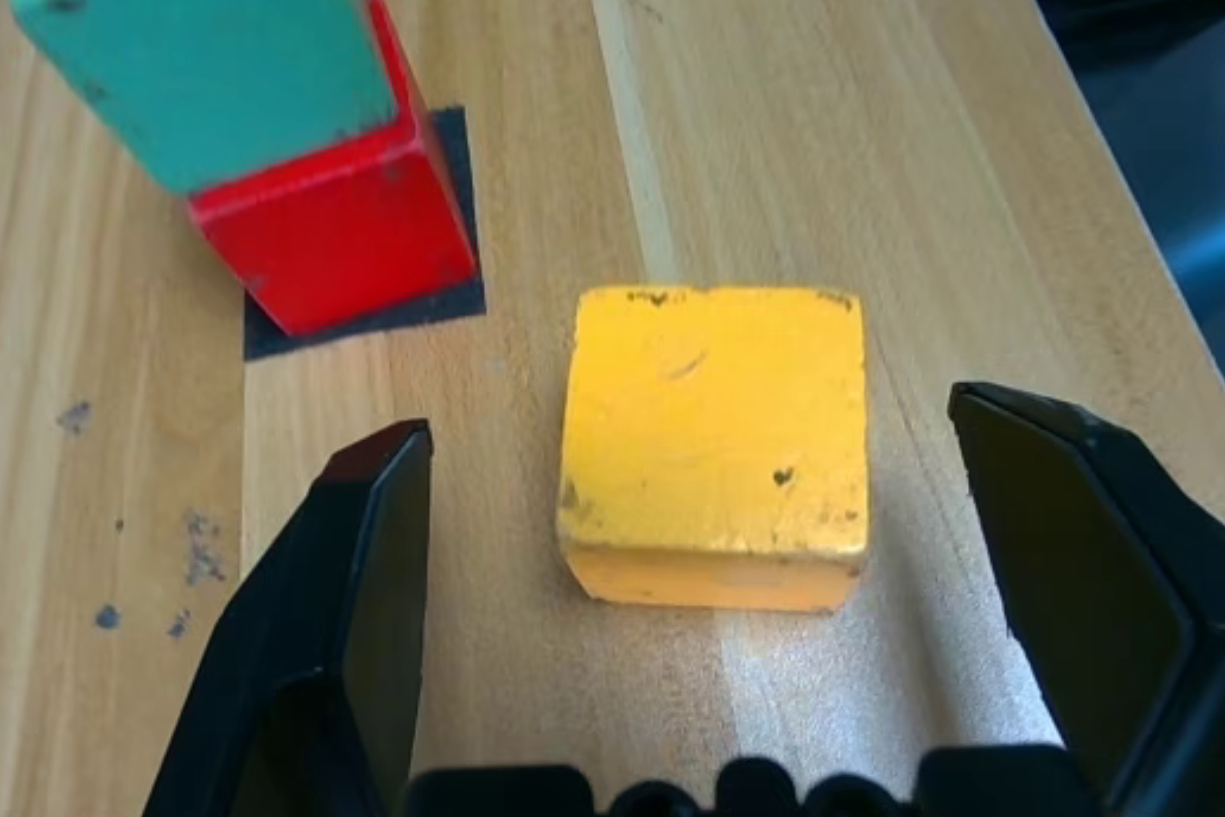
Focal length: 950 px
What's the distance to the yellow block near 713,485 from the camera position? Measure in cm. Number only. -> 13.0
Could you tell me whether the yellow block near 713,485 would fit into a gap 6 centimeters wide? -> Yes.
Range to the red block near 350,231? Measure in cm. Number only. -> 16.4
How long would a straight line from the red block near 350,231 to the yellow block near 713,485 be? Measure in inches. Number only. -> 3.1
